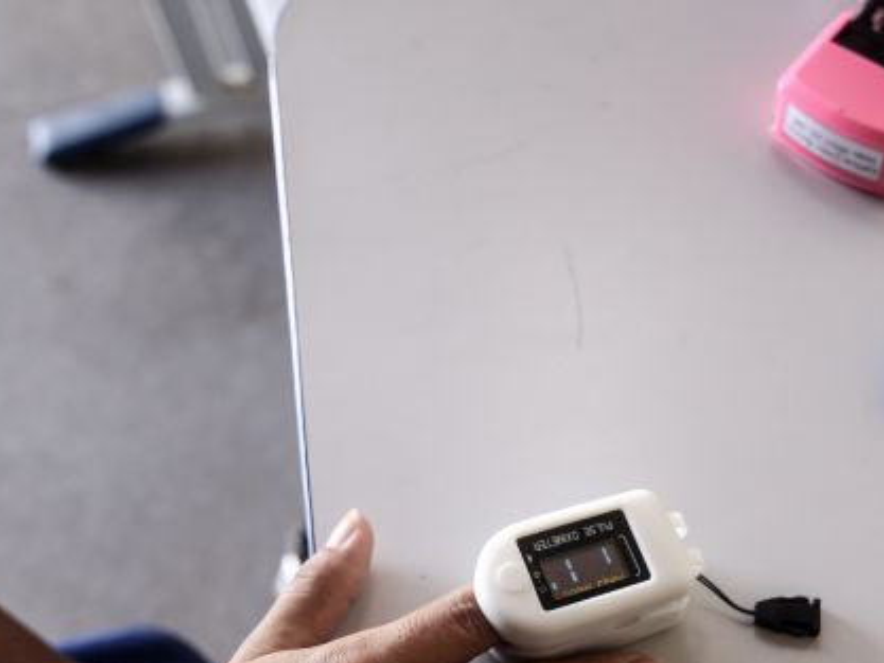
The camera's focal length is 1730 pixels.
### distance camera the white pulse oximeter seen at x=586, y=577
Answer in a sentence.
From the lens, the white pulse oximeter seen at x=586, y=577 is about 530 millimetres away.

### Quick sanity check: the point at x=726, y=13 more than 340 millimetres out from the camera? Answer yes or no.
yes

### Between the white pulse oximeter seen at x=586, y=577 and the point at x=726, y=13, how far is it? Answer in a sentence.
The estimated distance from the white pulse oximeter seen at x=586, y=577 to the point at x=726, y=13 is 262 millimetres.

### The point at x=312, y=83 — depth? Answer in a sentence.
Looking through the camera, the point at x=312, y=83 is about 645 millimetres away.

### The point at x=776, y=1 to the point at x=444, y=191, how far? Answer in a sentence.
The 3D distance between the point at x=776, y=1 and the point at x=444, y=191 comes to 156 millimetres.

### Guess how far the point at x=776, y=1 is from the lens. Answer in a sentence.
The camera is separated from the point at x=776, y=1 by 670 millimetres.

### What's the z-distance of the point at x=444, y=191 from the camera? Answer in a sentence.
Looking through the camera, the point at x=444, y=191 is about 626 millimetres away.

